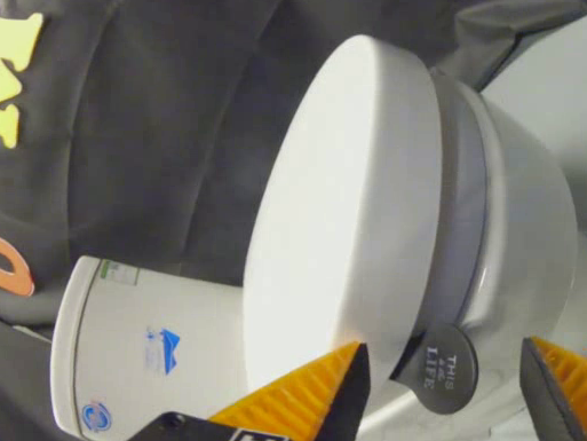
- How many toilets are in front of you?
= One
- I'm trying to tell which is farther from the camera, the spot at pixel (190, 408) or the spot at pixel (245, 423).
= spot at pixel (190, 408)
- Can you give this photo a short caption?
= A robot gripper near a white toilet
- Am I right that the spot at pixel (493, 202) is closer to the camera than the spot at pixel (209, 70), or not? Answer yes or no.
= yes
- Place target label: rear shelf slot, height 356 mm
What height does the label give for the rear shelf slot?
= The label gives a height of 356 mm for the rear shelf slot.
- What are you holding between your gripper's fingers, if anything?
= Nothing
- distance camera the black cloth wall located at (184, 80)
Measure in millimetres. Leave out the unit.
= 848
